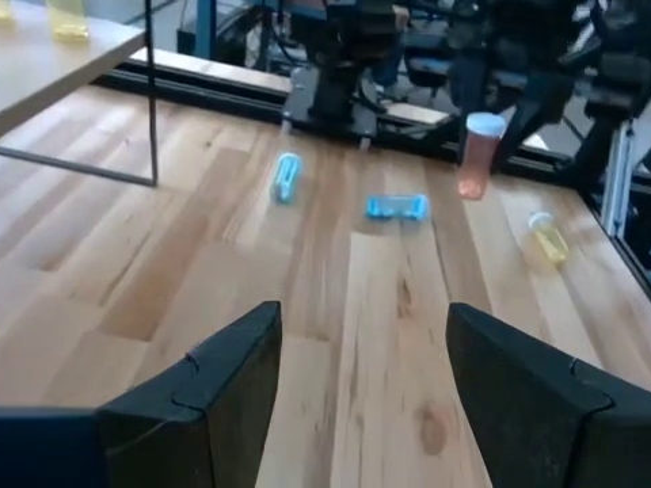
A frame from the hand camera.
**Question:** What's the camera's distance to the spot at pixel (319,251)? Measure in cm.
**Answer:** Approximately 40.5 centimeters

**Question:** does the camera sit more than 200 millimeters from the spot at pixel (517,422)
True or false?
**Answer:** False

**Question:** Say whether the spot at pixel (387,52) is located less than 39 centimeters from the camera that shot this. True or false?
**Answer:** False

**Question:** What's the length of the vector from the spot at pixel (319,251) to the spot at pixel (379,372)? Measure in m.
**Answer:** Approximately 0.133 meters

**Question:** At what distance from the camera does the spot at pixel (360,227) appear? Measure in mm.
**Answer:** Approximately 446 millimeters

